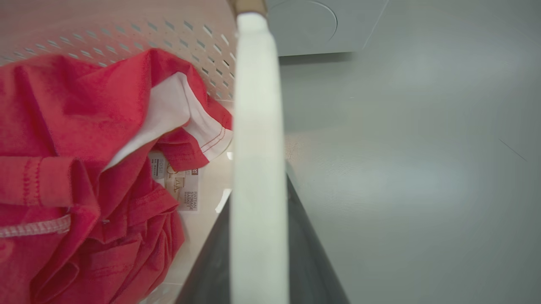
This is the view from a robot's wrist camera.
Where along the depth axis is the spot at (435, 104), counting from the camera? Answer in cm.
23.1

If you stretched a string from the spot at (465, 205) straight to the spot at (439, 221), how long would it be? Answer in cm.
3.3

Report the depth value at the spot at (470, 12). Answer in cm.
23.2

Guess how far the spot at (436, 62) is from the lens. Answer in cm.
23.6

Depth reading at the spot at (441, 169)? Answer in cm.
21.9

